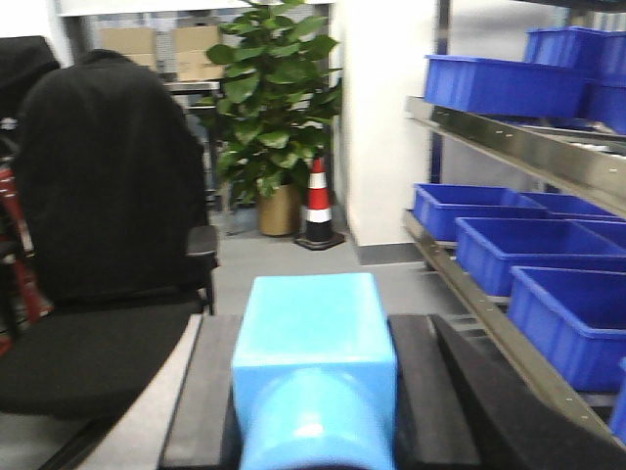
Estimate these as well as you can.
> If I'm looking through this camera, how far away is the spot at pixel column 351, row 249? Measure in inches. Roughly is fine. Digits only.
105
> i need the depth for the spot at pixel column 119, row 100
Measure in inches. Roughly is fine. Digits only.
55
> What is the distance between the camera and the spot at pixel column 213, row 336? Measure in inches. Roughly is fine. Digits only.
4
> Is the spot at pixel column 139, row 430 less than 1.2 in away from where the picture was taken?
no
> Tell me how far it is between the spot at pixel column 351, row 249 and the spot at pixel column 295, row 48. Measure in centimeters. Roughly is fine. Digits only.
108
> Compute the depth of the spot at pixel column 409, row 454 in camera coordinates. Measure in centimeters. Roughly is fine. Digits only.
8
